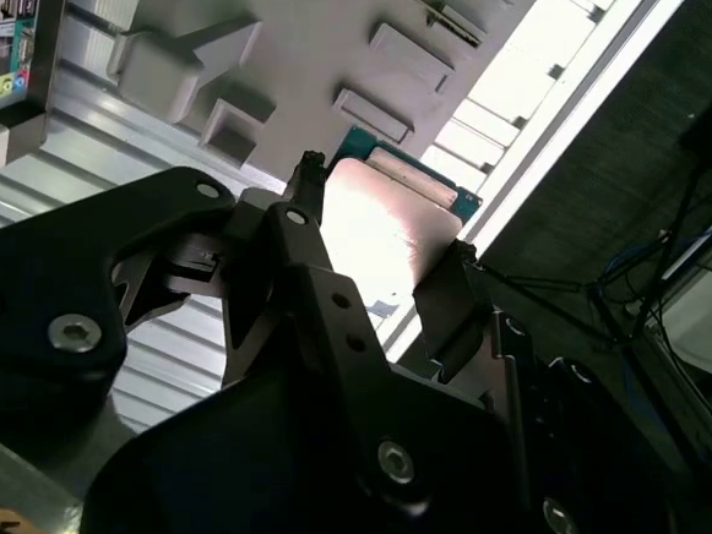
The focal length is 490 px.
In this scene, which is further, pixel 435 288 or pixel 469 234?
pixel 469 234

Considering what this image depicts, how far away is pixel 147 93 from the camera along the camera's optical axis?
0.672ft

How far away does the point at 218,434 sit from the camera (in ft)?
0.206

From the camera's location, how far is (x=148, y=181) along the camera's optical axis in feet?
0.317

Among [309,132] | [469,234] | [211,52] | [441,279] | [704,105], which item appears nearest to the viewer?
[441,279]

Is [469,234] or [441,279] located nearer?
[441,279]

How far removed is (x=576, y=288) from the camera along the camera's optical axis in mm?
1364

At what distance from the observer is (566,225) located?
4.293ft

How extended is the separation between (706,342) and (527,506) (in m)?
1.554

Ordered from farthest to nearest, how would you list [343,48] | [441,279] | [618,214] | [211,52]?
[618,214]
[343,48]
[211,52]
[441,279]

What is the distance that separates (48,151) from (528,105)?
36.9 cm

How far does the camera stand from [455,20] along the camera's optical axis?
0.936ft

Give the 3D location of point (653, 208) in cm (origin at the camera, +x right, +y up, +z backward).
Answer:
(77.4, 15.1, -126.5)

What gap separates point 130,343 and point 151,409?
9.7cm

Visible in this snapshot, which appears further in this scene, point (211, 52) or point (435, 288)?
point (211, 52)

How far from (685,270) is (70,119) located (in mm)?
1323

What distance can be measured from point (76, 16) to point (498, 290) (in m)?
1.256

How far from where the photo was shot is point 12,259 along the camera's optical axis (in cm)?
6.7

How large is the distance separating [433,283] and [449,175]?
0.779ft

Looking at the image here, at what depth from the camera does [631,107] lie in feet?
3.716

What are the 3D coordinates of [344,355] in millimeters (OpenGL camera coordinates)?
(-2, -14, -75)

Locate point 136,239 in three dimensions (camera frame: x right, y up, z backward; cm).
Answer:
(-3.8, 0.5, -8.3)

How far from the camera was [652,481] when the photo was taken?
8.5 cm
